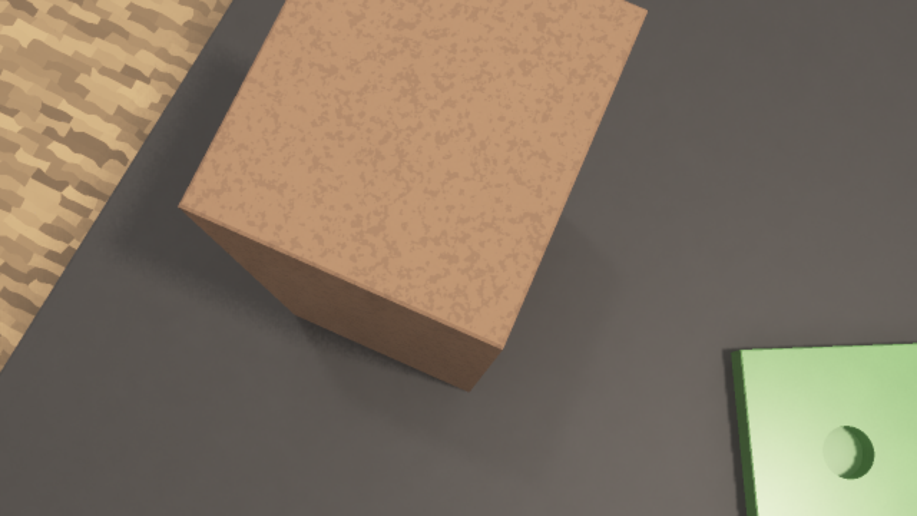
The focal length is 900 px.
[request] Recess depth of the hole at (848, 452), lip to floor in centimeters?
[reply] 1.0
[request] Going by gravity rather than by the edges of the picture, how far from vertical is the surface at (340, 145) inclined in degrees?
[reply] 90
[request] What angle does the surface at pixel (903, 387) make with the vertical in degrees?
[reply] 90
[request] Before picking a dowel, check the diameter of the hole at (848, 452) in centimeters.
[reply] 2.1
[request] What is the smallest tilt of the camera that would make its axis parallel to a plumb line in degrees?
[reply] 12
